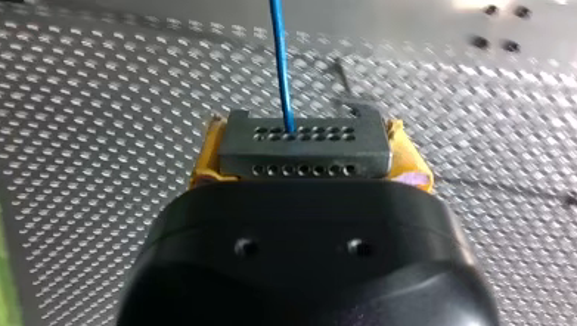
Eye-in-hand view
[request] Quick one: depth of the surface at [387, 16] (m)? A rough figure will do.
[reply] 0.41
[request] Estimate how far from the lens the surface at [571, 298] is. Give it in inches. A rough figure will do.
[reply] 22
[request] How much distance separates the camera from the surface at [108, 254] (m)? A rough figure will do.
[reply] 0.54
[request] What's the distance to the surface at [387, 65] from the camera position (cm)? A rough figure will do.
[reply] 43
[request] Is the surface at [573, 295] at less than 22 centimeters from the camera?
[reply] no
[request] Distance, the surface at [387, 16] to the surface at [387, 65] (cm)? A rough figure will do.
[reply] 5
